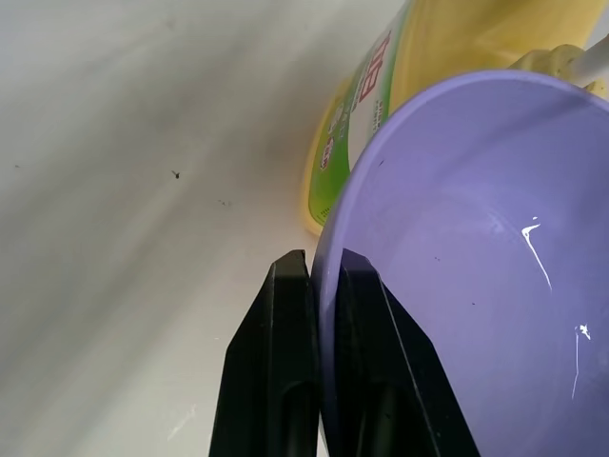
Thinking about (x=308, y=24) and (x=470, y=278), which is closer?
(x=470, y=278)

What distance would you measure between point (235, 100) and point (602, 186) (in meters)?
0.221

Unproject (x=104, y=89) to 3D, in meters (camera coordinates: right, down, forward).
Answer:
(-0.128, -0.091, 0.243)

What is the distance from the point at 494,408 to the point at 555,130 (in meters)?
0.098

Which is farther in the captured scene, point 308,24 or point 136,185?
point 308,24

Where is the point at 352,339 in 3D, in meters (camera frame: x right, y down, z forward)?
(0.009, 0.019, 0.065)

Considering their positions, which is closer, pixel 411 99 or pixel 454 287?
pixel 411 99

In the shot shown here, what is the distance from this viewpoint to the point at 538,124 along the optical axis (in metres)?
0.119

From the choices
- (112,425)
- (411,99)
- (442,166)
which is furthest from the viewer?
(112,425)

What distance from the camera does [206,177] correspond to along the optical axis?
254mm

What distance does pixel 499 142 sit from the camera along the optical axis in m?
0.125

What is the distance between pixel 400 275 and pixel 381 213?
0.075ft

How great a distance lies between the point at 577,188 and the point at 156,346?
0.225m

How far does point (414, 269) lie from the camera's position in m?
0.129

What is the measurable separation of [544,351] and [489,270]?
0.039 metres

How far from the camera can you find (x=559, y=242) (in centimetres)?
14.6

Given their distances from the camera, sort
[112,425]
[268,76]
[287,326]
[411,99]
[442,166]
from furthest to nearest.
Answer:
[268,76] → [112,425] → [442,166] → [411,99] → [287,326]

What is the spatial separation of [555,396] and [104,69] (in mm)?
302

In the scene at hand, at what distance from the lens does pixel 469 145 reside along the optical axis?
12.4cm

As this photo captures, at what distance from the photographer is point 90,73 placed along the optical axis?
0.243 metres

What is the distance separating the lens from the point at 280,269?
7.3 cm

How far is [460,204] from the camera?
0.137m

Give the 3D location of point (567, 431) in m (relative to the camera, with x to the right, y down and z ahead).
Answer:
(0.099, 0.075, 0.136)
